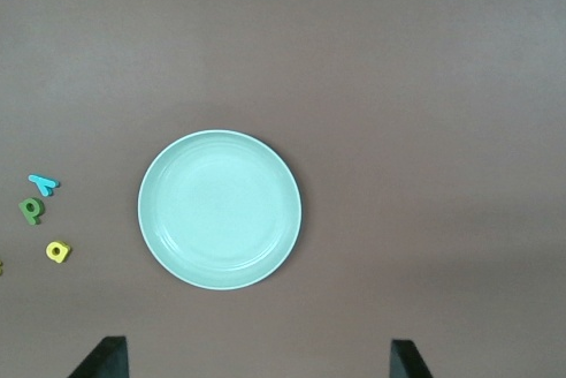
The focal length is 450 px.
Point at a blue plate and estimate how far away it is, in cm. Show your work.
Position in the image: (219, 196)
Opposite edges: (138, 209), (300, 209)
Apparent size = 300 - 138 = 162 px
Physical size ≈ 19.8 cm
Distance = focal length · physical size / apparent size = 450 · 19.8 / 162 = 55.0 cm
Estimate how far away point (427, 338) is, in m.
0.589
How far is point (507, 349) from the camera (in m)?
0.590
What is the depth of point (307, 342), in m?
0.594
